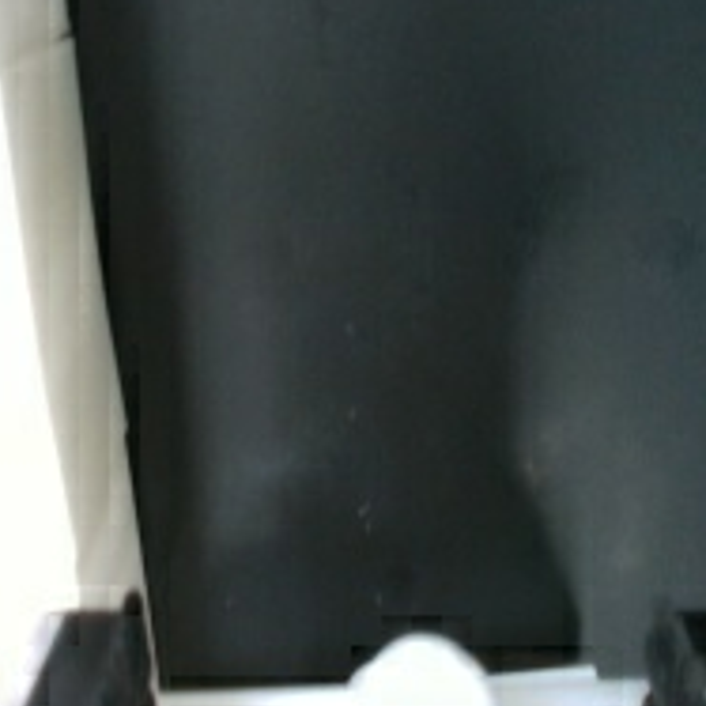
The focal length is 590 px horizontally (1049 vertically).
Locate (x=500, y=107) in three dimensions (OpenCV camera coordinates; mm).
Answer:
(31, -30, 127)

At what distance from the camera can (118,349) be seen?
0.14 metres

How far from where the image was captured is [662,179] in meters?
0.13

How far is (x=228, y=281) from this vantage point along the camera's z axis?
0.443 ft

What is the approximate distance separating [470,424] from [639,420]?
1.62 inches

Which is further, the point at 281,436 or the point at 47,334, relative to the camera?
the point at 281,436

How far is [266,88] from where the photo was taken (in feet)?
0.41

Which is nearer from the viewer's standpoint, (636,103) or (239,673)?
(636,103)

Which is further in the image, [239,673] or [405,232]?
[239,673]

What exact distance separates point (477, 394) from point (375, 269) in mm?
31

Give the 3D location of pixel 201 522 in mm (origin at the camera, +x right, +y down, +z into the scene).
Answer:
(-38, 24, 150)

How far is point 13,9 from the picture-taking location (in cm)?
10.3

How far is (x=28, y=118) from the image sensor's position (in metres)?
0.11

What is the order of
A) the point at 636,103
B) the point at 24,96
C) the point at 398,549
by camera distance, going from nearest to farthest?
the point at 24,96
the point at 636,103
the point at 398,549

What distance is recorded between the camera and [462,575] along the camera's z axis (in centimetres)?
15.5

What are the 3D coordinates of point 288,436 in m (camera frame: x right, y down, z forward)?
(-0.016, 0.011, 0.144)

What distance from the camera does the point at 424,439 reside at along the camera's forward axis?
14.5 cm

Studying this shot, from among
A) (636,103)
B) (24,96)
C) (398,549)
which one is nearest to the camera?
(24,96)

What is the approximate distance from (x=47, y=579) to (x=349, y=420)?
0.217 ft

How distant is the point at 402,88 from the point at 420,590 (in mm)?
73

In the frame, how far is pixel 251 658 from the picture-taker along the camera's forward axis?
16.0 centimetres

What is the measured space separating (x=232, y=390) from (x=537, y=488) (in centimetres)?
7.7
